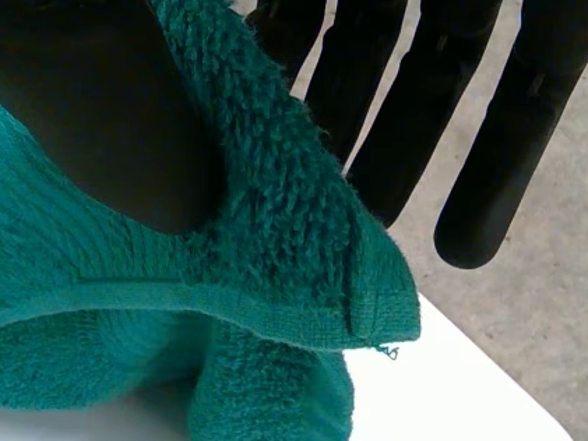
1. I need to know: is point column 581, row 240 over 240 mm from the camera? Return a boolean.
true
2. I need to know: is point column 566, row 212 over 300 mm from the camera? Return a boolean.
true
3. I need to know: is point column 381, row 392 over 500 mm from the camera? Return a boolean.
false
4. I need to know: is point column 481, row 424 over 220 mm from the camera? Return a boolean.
true
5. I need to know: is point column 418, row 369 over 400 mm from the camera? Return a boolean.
true
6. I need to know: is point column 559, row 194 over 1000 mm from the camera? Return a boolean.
false
